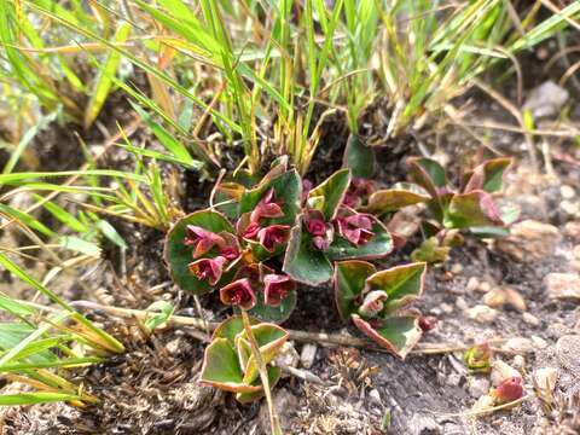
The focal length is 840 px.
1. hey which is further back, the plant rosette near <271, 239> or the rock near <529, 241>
The rock is further.
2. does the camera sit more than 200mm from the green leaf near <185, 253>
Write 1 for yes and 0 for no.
1
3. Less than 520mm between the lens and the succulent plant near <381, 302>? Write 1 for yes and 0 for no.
1
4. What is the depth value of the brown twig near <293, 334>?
254mm from the camera.
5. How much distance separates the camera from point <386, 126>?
That's 291mm.
